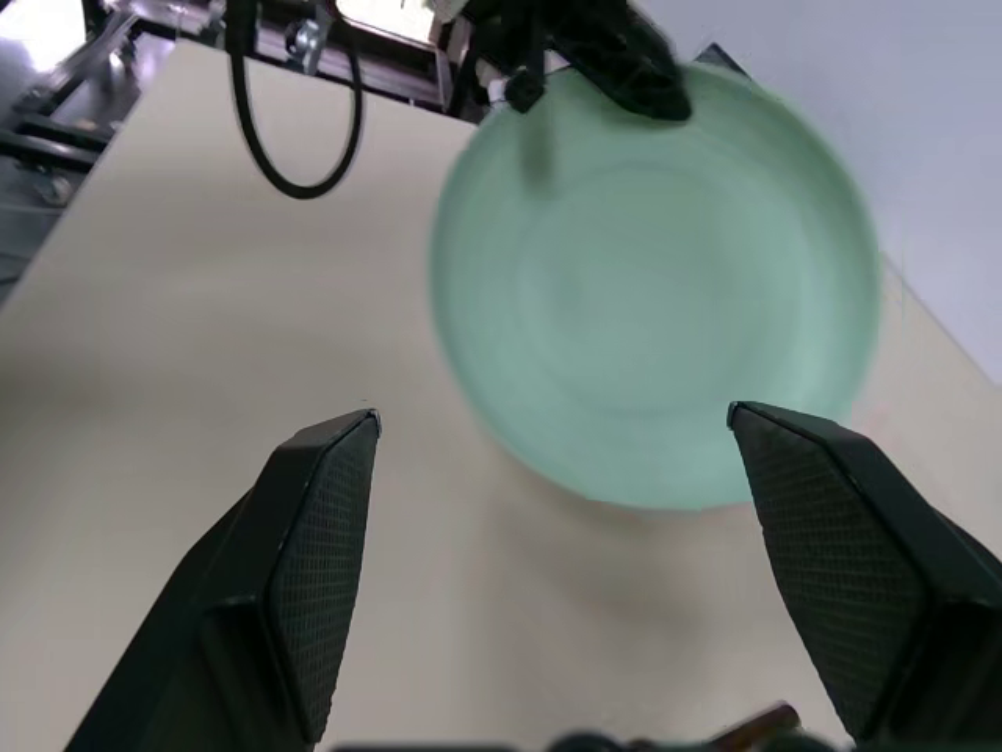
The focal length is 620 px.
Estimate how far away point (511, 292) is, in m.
0.273
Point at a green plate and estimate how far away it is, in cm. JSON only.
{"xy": [637, 273], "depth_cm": 27.3}
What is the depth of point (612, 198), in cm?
27.2
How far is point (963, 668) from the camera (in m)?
0.060
